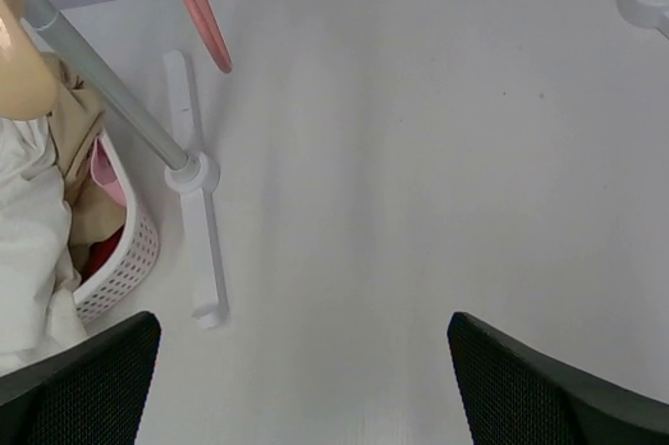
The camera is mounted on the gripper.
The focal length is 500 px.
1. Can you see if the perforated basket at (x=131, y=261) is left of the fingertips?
yes
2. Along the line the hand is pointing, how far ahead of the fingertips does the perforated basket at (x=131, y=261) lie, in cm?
approximately 23.4 centimetres
